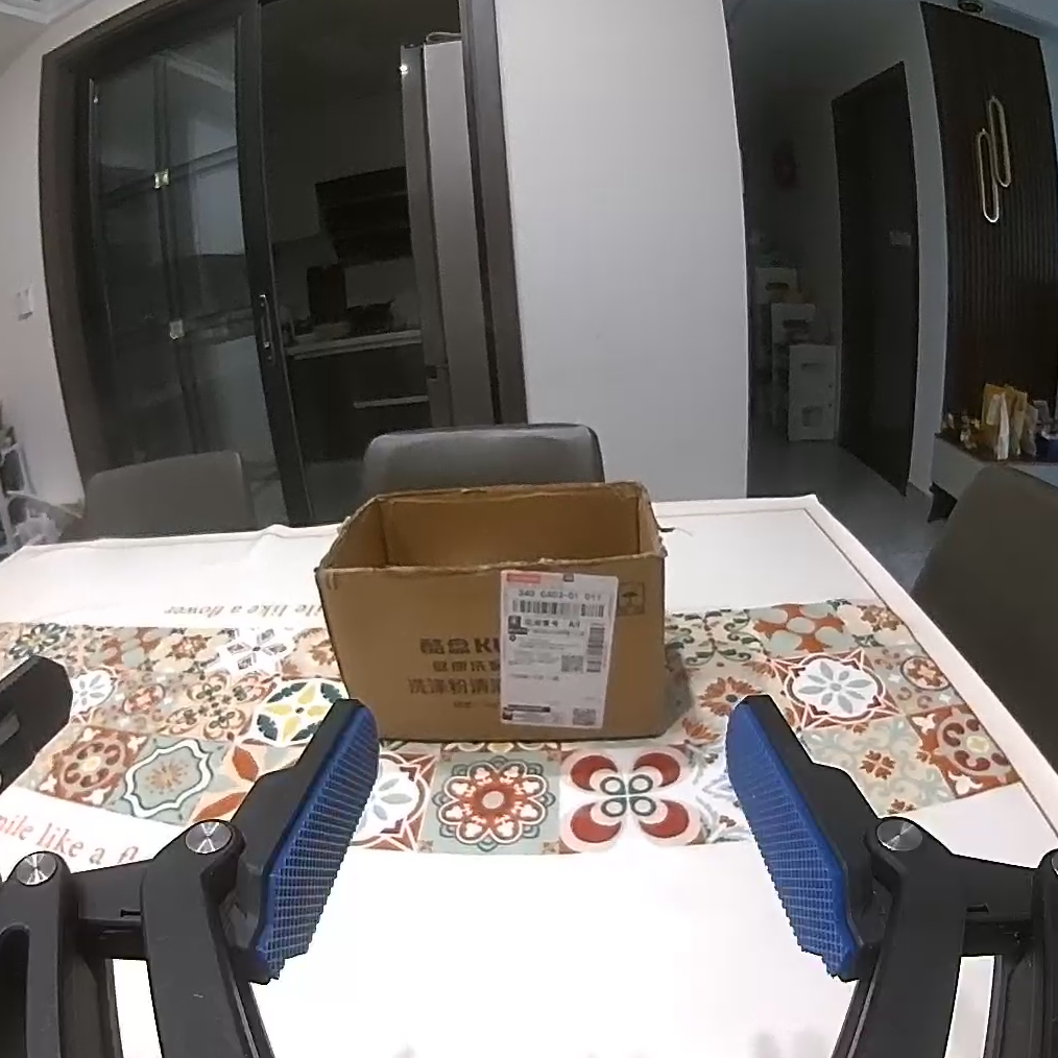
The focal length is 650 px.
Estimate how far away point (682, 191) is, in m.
1.403
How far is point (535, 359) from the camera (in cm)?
159.2
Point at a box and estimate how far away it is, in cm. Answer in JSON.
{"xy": [422, 577], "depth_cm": 40.3}
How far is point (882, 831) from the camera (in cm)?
7.3
